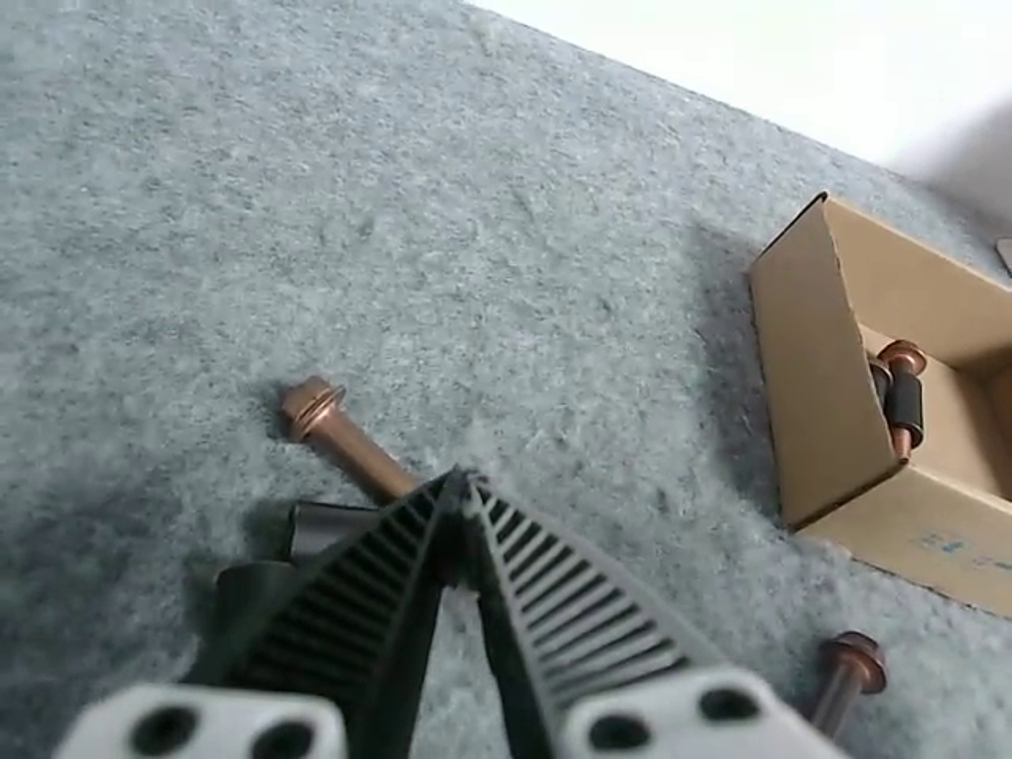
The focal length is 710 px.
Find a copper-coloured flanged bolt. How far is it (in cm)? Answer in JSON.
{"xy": [856, 657], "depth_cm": 21.7}
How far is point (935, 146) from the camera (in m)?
0.509
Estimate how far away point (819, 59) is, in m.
0.444
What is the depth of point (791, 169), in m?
0.440
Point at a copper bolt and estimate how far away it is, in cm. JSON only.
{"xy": [310, 404], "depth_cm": 18.6}
